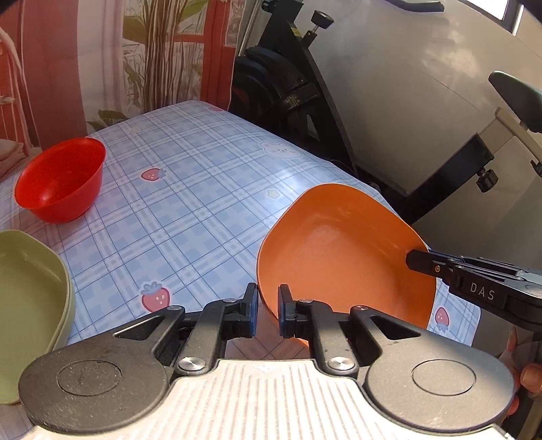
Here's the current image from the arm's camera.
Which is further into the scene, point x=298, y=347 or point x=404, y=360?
point x=298, y=347
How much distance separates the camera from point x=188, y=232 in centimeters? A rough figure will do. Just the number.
24
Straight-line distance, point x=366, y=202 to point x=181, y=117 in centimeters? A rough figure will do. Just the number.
33
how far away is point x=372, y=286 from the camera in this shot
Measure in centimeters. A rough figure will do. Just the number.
20
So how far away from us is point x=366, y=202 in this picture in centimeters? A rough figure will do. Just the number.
21
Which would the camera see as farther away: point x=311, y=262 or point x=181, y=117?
point x=181, y=117
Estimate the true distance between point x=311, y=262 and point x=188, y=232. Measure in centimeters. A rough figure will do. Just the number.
12
